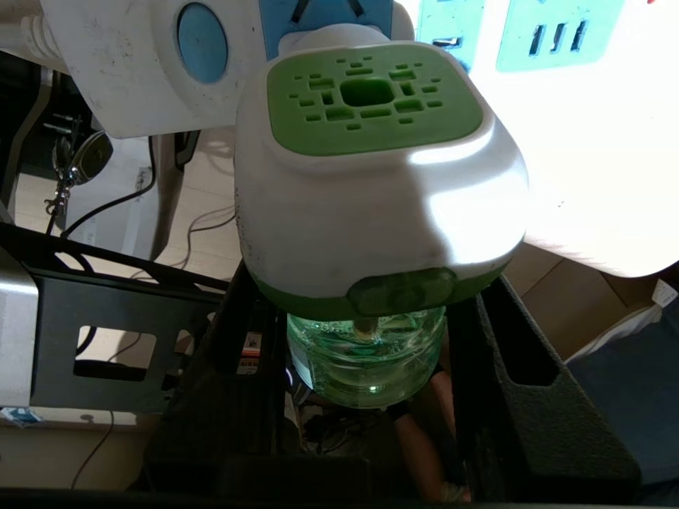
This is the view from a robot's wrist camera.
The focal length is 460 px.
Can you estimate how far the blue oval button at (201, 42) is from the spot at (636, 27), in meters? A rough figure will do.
About 0.16 m.
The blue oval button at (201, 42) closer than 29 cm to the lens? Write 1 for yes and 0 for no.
1
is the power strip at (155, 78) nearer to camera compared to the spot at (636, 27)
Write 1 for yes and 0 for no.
1
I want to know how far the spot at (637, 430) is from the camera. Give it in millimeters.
Depth: 1053 mm.
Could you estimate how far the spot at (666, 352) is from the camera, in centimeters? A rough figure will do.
I'd estimate 108 cm.
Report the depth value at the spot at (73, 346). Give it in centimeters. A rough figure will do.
The camera is 34 cm from the spot at (73, 346).
